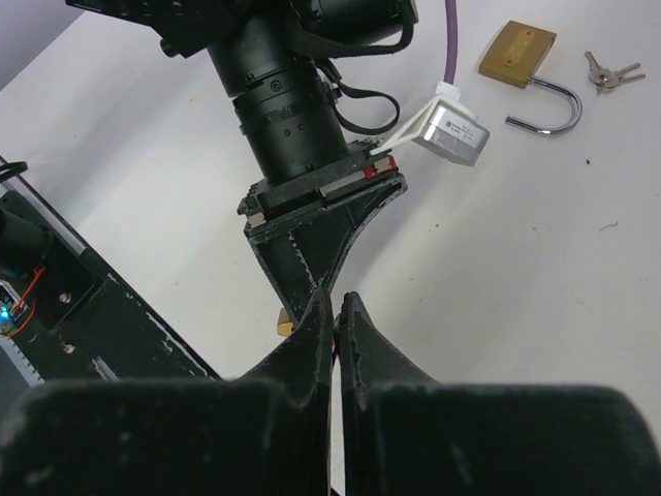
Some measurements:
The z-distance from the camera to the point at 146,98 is 561 mm.
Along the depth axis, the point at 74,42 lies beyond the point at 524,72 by 206 mm.
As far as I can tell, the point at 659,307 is 338 mm from the camera.
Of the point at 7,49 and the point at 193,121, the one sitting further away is the point at 7,49.
